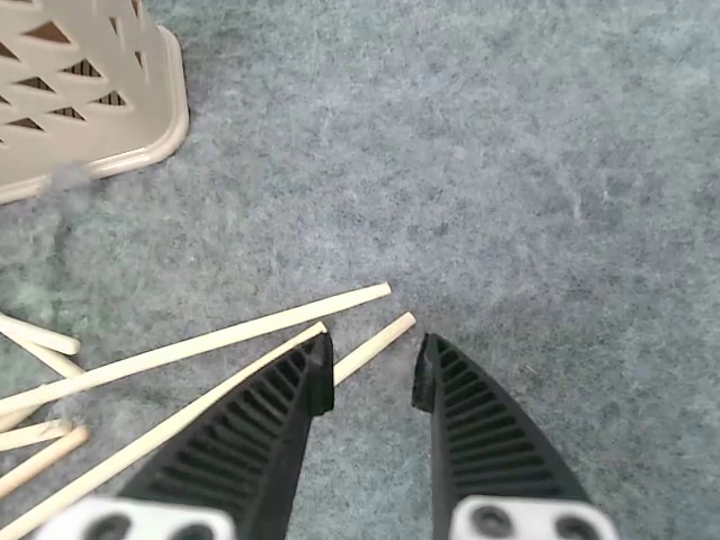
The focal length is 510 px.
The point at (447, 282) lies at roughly one hundred seventy-one millimetres from the camera.
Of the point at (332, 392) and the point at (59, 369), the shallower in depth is the point at (332, 392).
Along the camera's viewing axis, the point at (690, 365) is one hundred fifty-four millimetres out.
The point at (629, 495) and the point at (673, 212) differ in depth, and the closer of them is the point at (629, 495).
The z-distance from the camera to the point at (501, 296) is one hundred sixty-eight millimetres.
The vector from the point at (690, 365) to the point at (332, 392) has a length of one hundred ten millimetres.
